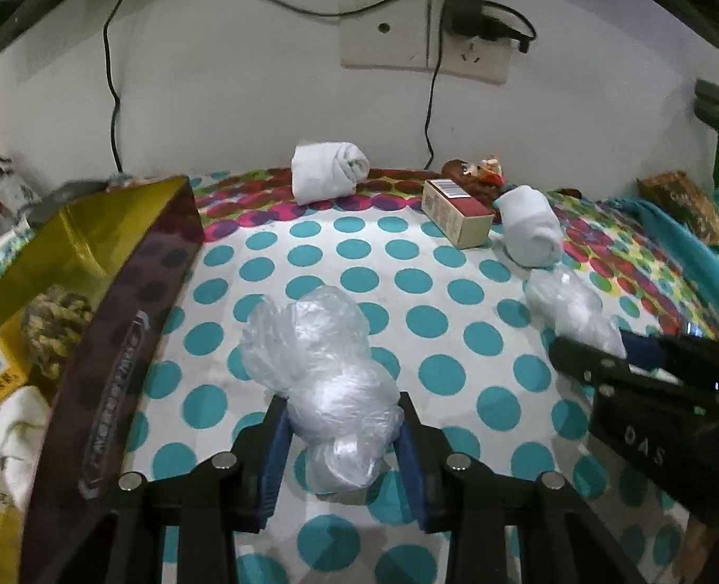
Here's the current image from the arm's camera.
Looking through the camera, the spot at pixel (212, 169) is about 0.338m away.
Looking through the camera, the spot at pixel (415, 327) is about 0.176m away.
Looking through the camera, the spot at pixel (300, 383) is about 0.101m away.
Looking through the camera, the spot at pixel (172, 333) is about 0.168m away.
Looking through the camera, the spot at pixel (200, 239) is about 0.227m away.
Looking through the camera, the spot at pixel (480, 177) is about 0.262m away.
